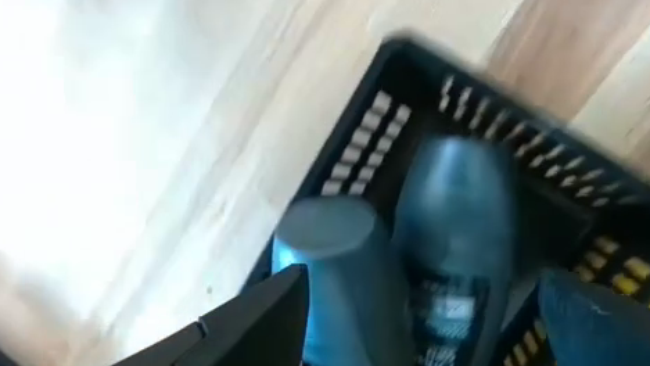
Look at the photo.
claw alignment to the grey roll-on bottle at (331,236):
Left 2.5 centimetres, up 0.5 centimetres.
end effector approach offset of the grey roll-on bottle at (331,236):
2.3 centimetres.
